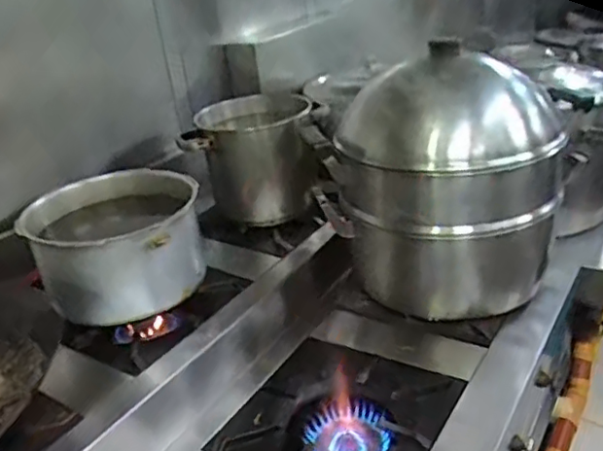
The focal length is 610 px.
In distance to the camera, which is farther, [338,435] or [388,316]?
[388,316]

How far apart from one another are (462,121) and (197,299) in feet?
1.880

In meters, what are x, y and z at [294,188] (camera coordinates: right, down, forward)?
(-0.015, -0.075, 1.222)

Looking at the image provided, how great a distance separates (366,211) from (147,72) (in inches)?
27.12

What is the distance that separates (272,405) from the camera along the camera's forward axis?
0.988 metres

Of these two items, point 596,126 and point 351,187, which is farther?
point 596,126

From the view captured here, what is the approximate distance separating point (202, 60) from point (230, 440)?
2.773 ft

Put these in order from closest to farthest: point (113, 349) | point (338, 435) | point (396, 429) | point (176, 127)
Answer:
point (396, 429), point (338, 435), point (113, 349), point (176, 127)

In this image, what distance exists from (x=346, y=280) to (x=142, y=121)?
679 millimetres

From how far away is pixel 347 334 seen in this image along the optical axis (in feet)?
3.809

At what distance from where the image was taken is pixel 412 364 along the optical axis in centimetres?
103.9

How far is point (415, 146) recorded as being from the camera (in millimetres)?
1019

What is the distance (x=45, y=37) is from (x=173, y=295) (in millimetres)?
704

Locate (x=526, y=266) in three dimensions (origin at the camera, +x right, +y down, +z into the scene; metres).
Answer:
(0.433, 0.080, 1.173)

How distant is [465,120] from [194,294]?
0.577 m

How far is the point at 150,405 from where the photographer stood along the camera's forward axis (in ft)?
3.294

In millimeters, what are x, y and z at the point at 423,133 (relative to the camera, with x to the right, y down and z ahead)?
(195, -147, 976)

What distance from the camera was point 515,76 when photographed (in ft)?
3.465

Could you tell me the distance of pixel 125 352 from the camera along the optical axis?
43.64 inches

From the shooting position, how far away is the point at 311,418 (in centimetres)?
99.4

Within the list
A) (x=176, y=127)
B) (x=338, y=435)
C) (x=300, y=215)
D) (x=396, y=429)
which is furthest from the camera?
(x=176, y=127)

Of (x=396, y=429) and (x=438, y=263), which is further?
(x=438, y=263)

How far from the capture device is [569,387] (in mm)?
1831
